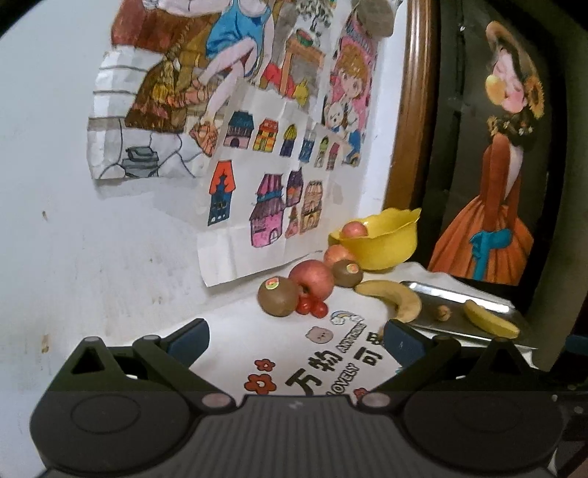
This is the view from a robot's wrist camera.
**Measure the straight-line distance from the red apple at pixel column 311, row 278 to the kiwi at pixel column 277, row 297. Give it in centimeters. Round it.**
7 centimeters

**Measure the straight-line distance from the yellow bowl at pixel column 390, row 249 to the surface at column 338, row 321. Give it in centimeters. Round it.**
24 centimeters

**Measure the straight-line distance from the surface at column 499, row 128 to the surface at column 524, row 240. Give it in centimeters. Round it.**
53 centimeters

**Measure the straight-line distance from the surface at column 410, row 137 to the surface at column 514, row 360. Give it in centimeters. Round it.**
77 centimeters

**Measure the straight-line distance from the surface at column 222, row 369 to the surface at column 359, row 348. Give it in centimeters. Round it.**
18 centimeters

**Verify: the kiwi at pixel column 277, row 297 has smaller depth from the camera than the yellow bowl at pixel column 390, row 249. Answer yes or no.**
yes

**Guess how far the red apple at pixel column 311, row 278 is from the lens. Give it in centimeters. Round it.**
41 centimeters

